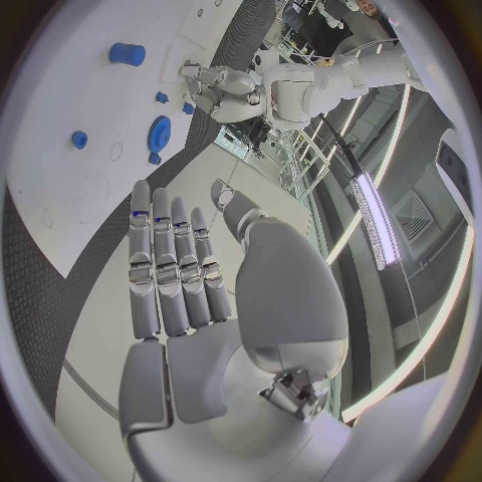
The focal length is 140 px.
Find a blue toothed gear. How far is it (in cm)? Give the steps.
Pixel: (160, 133)
Opposite edges: (159, 116), (159, 151)
Span in the image = 151 - 116 = 35 px
Actual span: about 5.6 cm
Distance = focal length * actual span / span in the image = 140 * 5.6 / 35 = 22.4 cm
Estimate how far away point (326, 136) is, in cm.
303.4
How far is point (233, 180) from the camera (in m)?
1.379
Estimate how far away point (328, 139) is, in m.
2.978
